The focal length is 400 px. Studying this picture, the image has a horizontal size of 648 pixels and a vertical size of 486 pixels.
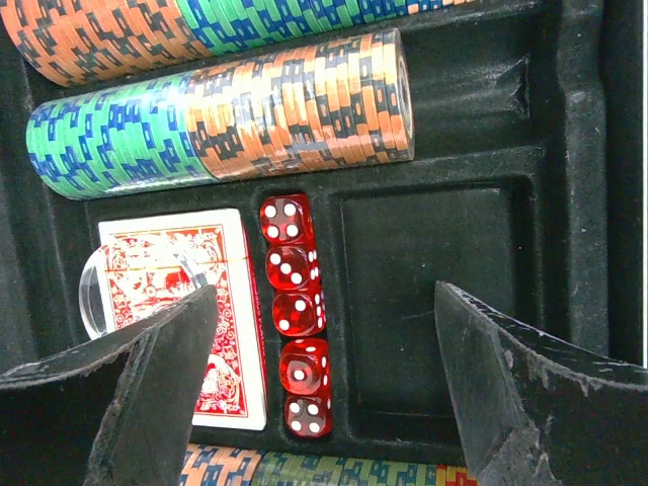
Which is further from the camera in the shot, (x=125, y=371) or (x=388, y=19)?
(x=388, y=19)

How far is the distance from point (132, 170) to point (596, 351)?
0.518ft

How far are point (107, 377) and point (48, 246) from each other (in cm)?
10.8

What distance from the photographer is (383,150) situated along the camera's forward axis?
0.121 metres

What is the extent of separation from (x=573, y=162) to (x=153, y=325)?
0.118 meters

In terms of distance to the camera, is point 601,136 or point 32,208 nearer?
point 601,136

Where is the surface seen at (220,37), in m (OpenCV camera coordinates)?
(-0.037, -0.069, 0.131)

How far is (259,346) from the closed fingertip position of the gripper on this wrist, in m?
0.035

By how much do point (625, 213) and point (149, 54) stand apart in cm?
15.5

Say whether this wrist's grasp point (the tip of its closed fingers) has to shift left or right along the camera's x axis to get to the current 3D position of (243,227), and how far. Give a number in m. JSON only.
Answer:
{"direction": "left", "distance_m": 0.031}

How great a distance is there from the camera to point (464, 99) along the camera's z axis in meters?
0.133

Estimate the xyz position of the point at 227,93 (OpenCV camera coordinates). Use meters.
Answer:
(-0.032, -0.046, 0.122)

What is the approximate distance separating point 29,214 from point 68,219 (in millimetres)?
13

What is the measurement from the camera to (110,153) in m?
0.137

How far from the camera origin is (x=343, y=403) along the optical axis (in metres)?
0.153

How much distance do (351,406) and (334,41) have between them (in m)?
0.131

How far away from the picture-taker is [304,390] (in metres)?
0.154

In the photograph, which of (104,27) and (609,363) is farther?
(104,27)

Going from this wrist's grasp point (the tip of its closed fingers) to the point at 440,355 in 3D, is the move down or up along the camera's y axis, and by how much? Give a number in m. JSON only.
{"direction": "down", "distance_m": 0.024}

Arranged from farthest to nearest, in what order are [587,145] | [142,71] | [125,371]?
[142,71], [587,145], [125,371]

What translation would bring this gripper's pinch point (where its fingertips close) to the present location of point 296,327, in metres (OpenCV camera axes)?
(-0.011, 0.012, 0.002)

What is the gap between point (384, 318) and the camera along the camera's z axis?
0.156m

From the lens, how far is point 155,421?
3.75 inches

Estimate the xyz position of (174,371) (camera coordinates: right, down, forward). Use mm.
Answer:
(-42, 34, 107)

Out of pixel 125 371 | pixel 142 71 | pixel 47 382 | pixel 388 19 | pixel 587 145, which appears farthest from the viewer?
pixel 142 71

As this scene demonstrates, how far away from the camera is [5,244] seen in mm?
147

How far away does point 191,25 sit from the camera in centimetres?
12.8
